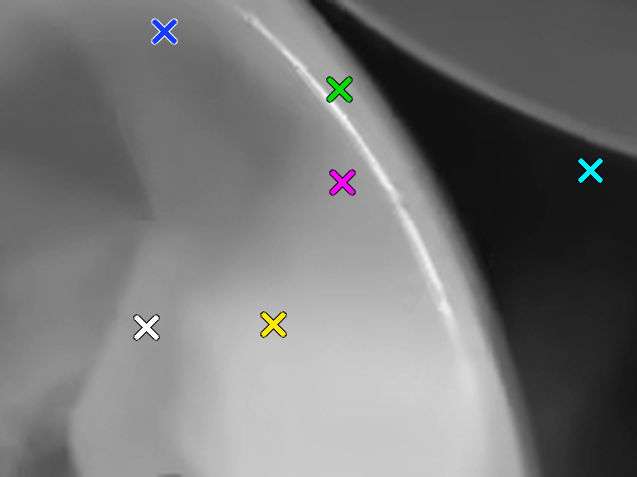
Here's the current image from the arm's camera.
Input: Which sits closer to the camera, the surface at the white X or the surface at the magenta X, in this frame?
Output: The surface at the magenta X.
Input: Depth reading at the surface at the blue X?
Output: 0.135 m.
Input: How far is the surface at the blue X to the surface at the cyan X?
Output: 0.060 m.
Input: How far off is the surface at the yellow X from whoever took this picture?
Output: 0.140 m.
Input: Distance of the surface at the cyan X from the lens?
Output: 0.116 m.
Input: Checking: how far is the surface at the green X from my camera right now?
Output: 0.120 m.
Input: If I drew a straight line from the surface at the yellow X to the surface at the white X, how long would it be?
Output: 0.021 m.
